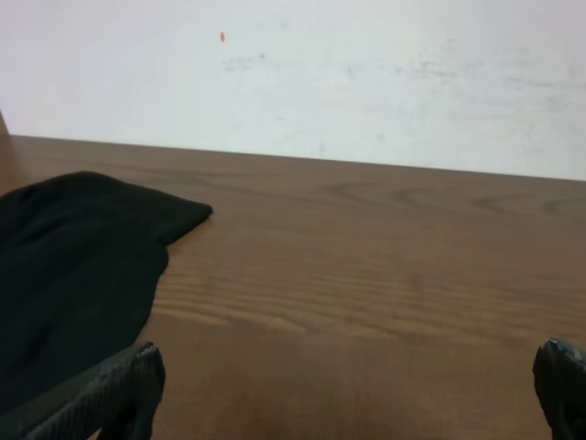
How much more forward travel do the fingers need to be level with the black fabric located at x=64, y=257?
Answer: 241 mm.
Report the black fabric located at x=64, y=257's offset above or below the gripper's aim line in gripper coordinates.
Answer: 119 mm down.
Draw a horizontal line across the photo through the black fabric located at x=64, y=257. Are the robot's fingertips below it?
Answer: Yes.
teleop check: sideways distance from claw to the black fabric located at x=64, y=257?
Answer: 267 mm to the left.
